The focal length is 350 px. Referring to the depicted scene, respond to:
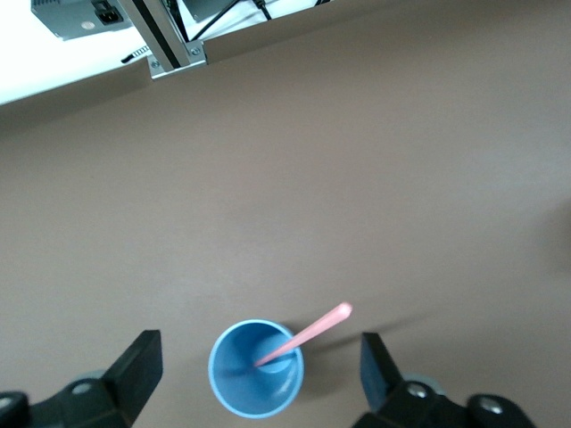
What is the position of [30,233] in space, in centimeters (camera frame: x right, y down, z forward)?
(-33.7, 2.3, 44.8)

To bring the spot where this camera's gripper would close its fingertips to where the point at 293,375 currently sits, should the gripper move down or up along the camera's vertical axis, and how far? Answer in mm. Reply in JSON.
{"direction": "down", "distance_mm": 103}

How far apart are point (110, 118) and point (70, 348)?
304 millimetres

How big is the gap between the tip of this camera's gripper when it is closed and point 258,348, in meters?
0.234

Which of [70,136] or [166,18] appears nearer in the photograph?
[166,18]

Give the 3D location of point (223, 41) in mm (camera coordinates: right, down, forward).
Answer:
(-93, -252, 497)

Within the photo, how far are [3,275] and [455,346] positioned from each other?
55.6 cm

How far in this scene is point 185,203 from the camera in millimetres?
441

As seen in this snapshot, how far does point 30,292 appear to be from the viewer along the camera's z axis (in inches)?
16.89

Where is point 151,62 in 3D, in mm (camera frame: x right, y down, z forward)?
(-197, -220, 495)

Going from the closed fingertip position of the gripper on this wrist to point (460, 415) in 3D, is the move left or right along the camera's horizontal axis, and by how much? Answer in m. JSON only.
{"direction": "right", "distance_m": 0.062}

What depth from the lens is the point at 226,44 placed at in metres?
0.495

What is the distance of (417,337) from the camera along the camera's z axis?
38.2 centimetres

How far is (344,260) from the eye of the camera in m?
0.408

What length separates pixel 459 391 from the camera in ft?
1.197

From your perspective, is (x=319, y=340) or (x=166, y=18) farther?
(x=166, y=18)

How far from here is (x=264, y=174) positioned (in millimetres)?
442

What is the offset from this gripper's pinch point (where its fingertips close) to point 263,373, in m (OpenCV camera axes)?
(-0.016, 0.113, 0.211)

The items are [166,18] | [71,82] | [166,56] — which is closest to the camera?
[166,18]

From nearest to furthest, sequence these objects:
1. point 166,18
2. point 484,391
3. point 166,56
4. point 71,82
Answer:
point 484,391
point 166,18
point 166,56
point 71,82

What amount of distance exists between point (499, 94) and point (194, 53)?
414 mm

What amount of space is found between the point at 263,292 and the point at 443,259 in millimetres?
213

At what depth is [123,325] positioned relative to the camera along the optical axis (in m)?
0.410

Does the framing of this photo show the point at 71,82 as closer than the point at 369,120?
No

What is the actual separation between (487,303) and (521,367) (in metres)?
0.072

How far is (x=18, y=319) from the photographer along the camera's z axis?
1.384 feet

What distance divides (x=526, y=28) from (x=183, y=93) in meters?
0.477
